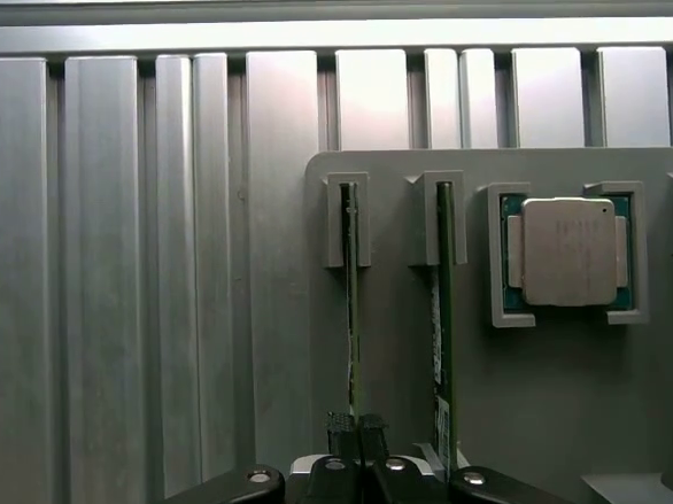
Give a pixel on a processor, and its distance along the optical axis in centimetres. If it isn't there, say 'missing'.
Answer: 566,252, 18 centimeters
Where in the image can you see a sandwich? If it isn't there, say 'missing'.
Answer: missing
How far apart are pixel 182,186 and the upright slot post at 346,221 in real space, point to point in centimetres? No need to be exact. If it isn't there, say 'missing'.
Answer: 8
